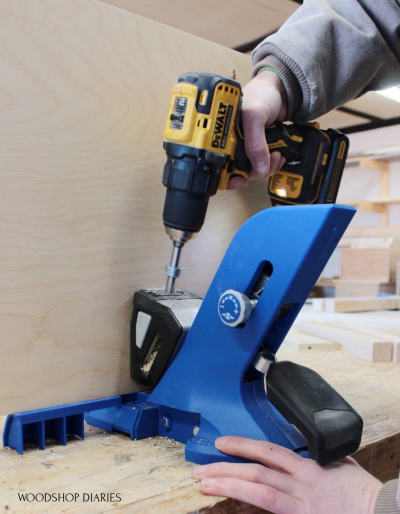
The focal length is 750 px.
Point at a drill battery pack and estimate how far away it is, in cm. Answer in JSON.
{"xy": [306, 163], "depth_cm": 85.1}
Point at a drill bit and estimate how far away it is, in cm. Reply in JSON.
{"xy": [173, 268], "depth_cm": 76.5}
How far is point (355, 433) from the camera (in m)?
0.631
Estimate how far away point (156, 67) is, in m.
0.778
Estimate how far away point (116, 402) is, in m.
0.758
